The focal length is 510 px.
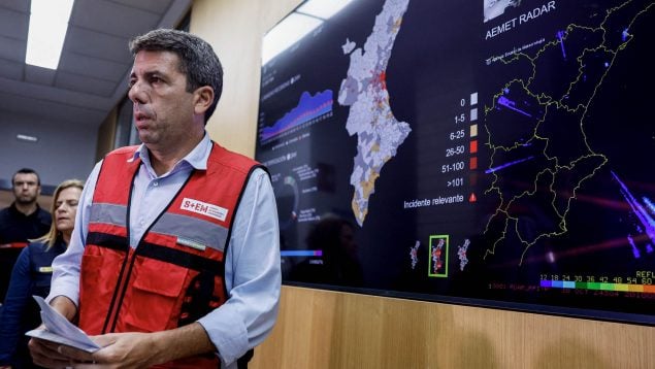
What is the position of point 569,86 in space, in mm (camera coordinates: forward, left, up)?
(1088, -513, 208)

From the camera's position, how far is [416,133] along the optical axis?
1.48 meters

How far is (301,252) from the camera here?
1.98 m

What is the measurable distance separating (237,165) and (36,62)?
515cm

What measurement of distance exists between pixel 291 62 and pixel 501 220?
4.39 ft

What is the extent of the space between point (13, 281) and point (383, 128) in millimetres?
1865

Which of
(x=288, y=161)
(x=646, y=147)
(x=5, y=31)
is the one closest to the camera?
(x=646, y=147)

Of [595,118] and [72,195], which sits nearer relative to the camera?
[595,118]

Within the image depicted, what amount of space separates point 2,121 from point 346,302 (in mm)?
7264

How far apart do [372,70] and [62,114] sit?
6.92 metres

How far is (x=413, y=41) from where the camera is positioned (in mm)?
1548

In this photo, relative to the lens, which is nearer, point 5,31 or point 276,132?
point 276,132

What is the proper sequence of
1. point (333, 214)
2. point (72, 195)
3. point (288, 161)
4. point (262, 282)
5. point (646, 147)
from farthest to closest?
point (72, 195) > point (288, 161) > point (333, 214) > point (262, 282) > point (646, 147)

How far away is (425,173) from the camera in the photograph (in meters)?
1.43

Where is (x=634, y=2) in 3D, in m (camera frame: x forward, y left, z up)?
(0.99, -0.59, 0.35)

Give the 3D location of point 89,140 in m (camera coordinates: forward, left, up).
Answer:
(7.84, 3.63, 0.67)

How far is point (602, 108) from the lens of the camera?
40.3 inches

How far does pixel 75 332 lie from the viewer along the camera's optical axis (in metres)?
0.91

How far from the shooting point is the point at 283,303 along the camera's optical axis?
214 centimetres

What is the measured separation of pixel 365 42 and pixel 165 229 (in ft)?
3.19

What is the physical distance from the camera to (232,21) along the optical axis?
3.16 meters

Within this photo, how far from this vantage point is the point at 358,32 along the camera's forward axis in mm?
1806

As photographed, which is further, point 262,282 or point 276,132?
point 276,132
